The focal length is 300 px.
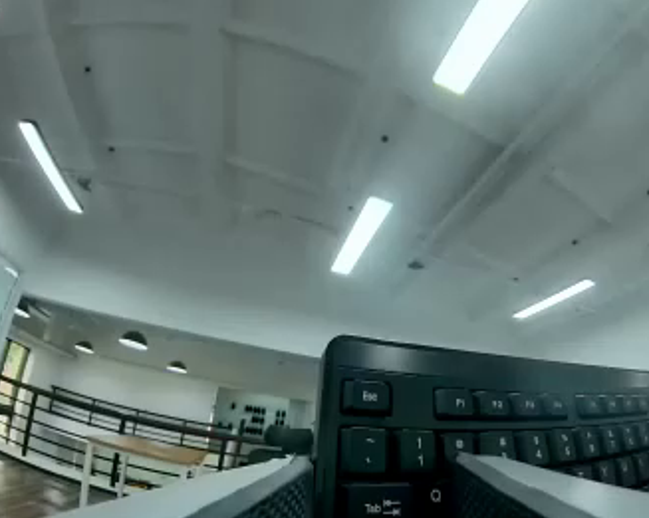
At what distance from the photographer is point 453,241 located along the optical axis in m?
3.362

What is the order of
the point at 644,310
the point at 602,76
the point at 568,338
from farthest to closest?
the point at 568,338 → the point at 644,310 → the point at 602,76

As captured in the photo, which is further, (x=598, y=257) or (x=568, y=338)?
(x=568, y=338)

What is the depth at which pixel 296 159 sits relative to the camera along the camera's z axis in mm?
3203

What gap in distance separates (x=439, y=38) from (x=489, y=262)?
2734 millimetres

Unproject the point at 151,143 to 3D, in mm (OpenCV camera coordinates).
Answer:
(-1940, -1318, 3203)

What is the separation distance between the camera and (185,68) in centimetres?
247.0

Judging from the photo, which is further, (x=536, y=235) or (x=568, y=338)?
(x=568, y=338)

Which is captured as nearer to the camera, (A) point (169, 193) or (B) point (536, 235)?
(B) point (536, 235)

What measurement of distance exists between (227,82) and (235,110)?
0.296 m

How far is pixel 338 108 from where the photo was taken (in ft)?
8.657

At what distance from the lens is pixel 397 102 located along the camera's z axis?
7.910 feet

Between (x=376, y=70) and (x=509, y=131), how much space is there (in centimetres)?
123.8

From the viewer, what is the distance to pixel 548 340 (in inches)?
158.67

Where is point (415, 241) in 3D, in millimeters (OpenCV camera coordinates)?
(1145, -246, 3701)

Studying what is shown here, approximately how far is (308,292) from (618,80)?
13.439 ft

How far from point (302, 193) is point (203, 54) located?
1.733m

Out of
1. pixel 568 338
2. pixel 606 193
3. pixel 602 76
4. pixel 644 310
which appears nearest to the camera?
pixel 602 76

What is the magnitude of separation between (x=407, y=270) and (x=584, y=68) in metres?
3.065

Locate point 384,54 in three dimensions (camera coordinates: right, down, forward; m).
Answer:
(0.401, -1.589, 2.114)

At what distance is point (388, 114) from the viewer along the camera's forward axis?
251.9 cm

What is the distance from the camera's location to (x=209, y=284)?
399.9cm

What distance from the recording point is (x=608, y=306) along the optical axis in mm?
3200
